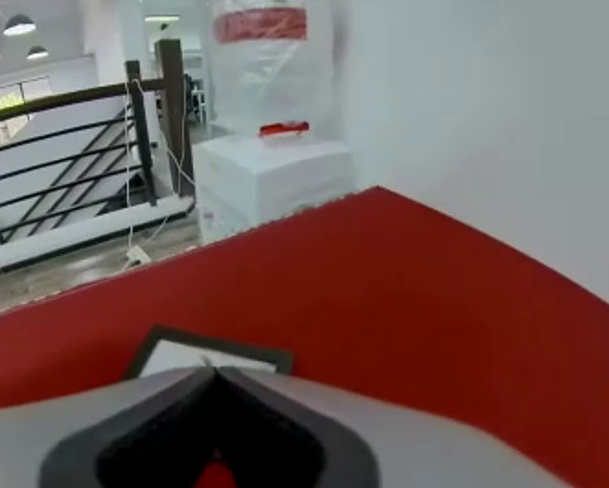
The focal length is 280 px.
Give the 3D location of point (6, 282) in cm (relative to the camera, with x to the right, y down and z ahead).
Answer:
(-191.8, 29.7, 114.0)

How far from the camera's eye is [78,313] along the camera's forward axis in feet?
0.862

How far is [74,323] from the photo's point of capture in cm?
25.1

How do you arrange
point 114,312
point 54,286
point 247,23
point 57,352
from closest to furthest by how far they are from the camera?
point 57,352 < point 114,312 < point 247,23 < point 54,286

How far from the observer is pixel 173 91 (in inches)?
65.46

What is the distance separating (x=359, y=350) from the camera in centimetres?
29.8

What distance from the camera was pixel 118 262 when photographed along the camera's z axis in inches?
59.69

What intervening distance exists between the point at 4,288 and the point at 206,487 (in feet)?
6.772

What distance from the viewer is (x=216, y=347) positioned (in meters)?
0.265

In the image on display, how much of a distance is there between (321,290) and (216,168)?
37.9 centimetres

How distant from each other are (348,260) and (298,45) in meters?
0.396

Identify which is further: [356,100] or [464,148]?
[356,100]

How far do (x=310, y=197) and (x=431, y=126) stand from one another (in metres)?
0.293

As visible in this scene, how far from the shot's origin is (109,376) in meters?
0.214

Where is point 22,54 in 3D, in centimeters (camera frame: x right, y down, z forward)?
(-415.9, -310.3, 231.1)

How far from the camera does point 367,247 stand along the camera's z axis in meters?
0.464

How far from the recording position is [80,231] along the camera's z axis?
1639 mm

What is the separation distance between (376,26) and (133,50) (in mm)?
3957

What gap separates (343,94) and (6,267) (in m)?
2.292

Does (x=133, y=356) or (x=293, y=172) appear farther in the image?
(x=293, y=172)

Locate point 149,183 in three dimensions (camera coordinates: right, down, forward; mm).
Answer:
(-1190, -486, 1911)

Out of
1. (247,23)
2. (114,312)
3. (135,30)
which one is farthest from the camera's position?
(135,30)
